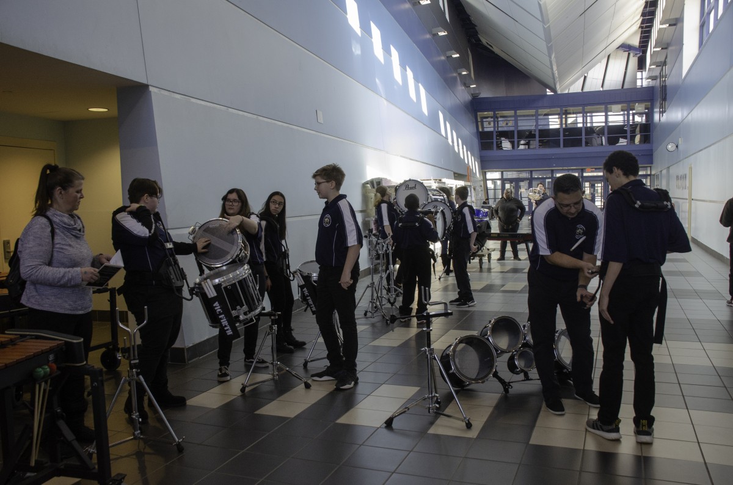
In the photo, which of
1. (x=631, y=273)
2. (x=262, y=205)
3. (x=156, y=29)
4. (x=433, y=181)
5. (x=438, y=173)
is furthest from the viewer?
(x=438, y=173)

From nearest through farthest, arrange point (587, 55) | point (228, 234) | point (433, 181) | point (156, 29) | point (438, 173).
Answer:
point (228, 234) < point (156, 29) < point (433, 181) < point (438, 173) < point (587, 55)

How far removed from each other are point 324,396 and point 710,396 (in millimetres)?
2931

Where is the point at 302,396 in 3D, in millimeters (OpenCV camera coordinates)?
(-523, 1253, 4746)

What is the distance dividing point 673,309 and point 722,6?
27.5 ft

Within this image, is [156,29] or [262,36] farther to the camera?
[262,36]

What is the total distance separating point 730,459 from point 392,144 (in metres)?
12.1

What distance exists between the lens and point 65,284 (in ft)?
11.5

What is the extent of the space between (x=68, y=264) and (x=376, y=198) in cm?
652

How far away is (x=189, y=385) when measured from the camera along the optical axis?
5.15 m

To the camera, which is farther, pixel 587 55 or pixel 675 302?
pixel 587 55

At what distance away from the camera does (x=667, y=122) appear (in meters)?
25.0

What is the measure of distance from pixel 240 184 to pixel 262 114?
1233 mm

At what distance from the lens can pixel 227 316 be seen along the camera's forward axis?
425 cm

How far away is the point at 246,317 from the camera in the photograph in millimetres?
4426

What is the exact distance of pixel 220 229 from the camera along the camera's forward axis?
15.3 ft

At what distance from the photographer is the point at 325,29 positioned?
33.9 ft

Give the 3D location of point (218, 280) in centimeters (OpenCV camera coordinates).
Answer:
(-108, 28, 424)

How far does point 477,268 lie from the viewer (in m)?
13.5

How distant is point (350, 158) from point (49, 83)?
21.4 ft

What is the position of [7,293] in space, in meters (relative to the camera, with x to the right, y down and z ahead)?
(-3.06, 0.43, 4.97)

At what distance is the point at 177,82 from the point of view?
616cm

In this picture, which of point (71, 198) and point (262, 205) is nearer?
point (71, 198)
